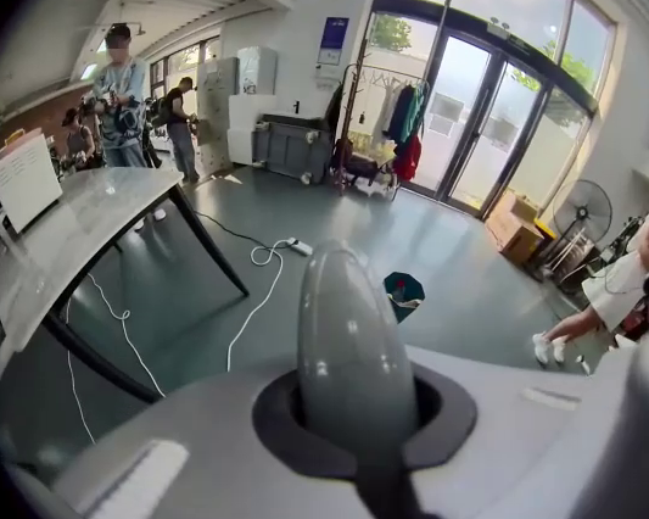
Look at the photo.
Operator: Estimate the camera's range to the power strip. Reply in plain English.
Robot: 1.31 m, roughly.
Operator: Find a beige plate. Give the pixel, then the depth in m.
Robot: The camera can't see the beige plate from here.
